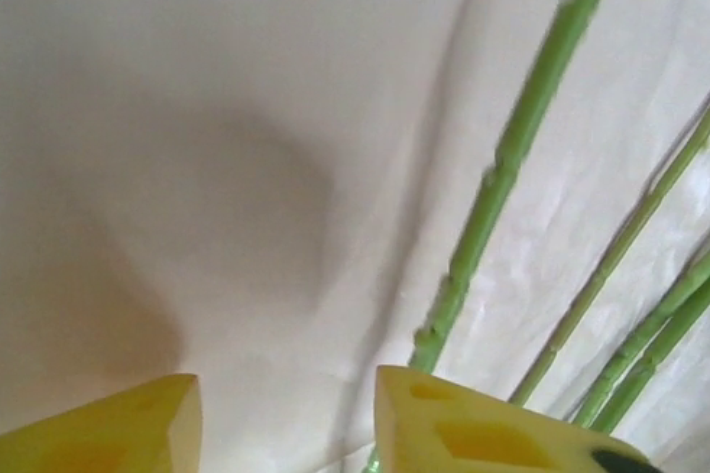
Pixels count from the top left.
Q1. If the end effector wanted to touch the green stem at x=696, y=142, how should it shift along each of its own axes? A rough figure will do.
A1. It's 0.11 meters to the right, 0.02 meters up and 0.07 meters forward in the gripper's frame.

